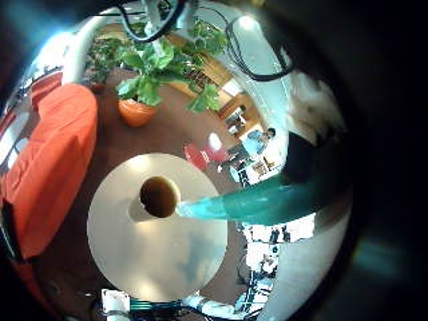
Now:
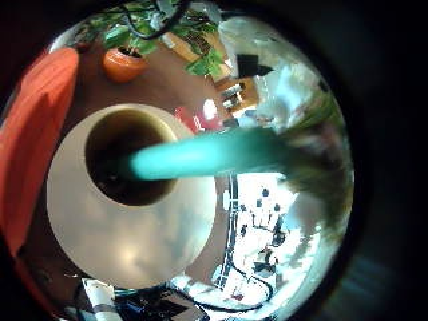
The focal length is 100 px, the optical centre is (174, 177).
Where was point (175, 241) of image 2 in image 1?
[188, 263]
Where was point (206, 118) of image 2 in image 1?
[213, 150]
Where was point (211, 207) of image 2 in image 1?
[223, 235]
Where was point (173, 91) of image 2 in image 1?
[181, 129]
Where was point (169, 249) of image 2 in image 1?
[182, 269]
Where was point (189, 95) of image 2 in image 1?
[195, 130]
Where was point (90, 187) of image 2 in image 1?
[122, 216]
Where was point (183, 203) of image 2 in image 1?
[195, 230]
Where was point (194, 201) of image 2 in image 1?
[205, 227]
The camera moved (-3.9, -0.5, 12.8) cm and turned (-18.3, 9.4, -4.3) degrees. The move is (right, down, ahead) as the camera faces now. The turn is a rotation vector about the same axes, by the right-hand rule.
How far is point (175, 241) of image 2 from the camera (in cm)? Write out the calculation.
Same point in image 1: (188, 263)
Lens distortion: too large to triangulate
Depth ~ 42.6 cm
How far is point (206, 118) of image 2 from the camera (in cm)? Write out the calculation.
Same point in image 1: (213, 150)
Lens distortion: too large to triangulate
Depth ~ 119.4 cm
